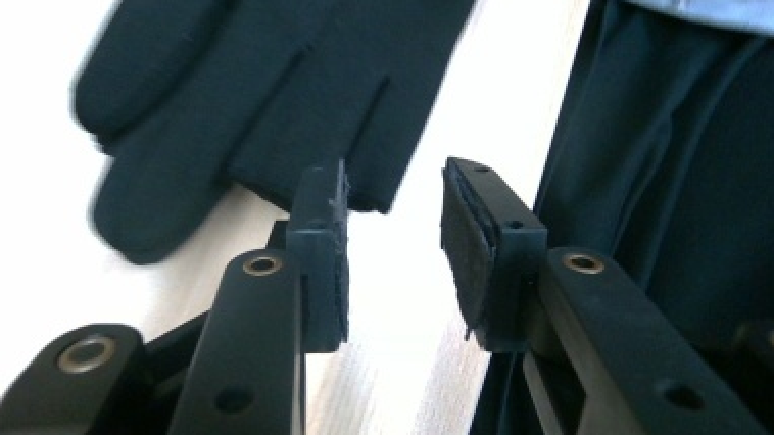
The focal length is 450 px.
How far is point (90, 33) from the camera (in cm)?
14.4
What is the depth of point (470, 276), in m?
0.09
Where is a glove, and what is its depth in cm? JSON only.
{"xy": [250, 115], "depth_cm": 14.1}
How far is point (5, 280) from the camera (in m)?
0.13
